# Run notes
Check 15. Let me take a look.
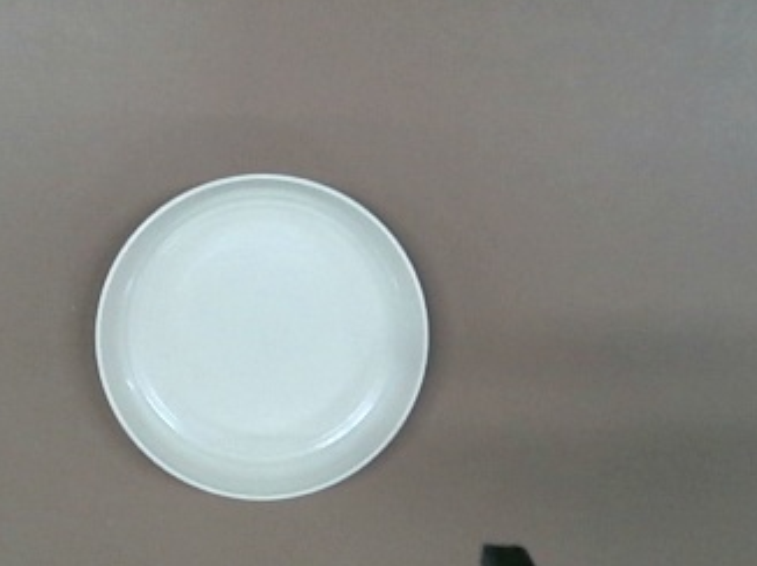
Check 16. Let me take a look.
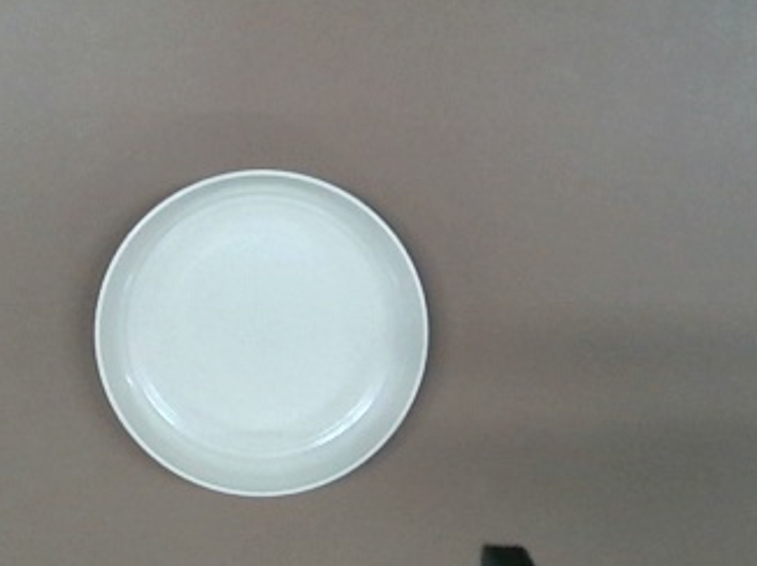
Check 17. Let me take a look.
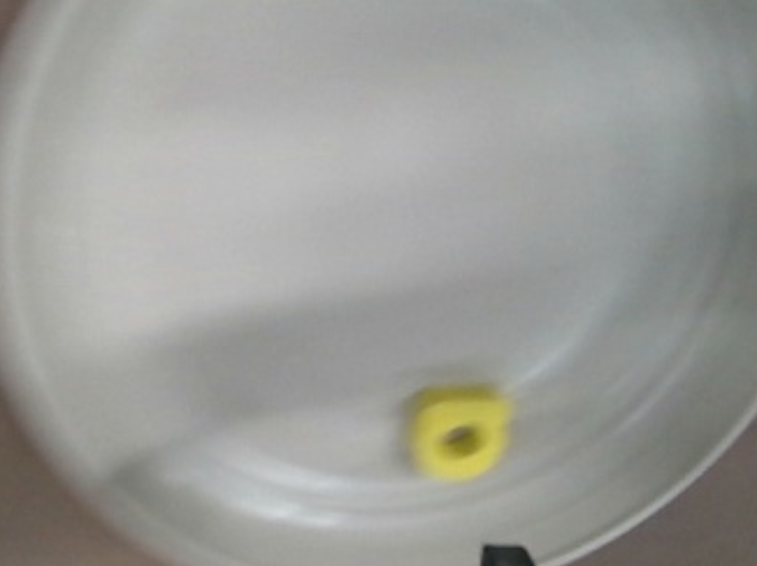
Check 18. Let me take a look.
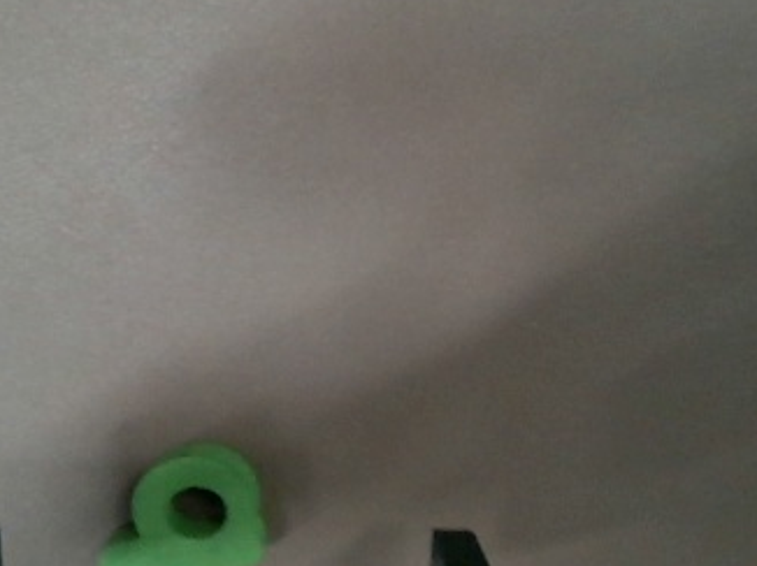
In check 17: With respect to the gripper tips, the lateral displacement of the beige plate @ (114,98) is 2.5 centimetres left.
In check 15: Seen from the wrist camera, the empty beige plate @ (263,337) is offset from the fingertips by 0.3 centimetres right.
